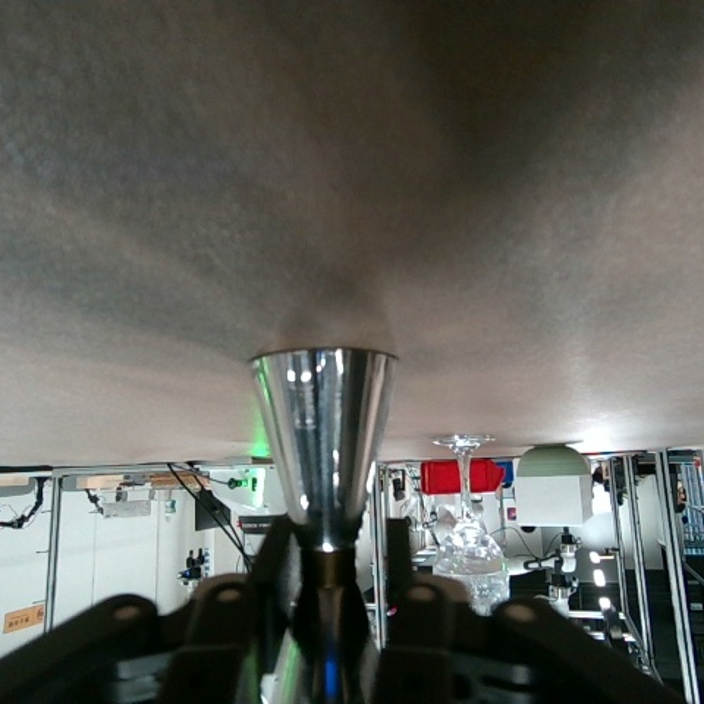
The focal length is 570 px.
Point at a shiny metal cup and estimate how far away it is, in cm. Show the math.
Location: (323, 396)
Edges: (322, 350), (333, 550)
Span in pixels = sqrt((333 - 322)^2 + (550 - 350)^2) = 200 px
Real span ≈ 4.9 cm
Distance from the camera = focal length * real span / span in pixels = 570 * 4.9 / 200 = 14.0 cm
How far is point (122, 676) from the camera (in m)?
0.10
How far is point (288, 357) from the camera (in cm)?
13.3
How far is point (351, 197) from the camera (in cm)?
6.2
